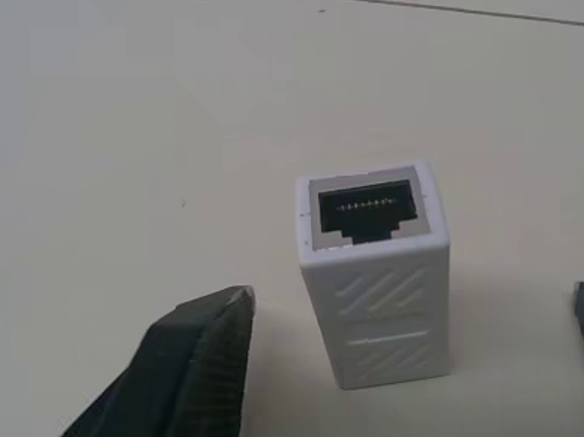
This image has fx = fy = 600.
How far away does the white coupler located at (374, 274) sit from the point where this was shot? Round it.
8cm
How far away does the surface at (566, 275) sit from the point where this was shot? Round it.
10cm
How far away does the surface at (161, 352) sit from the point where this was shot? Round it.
8cm
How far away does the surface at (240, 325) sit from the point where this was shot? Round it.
10cm
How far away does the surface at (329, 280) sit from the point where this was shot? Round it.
8cm
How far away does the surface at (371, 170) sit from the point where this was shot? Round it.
9cm
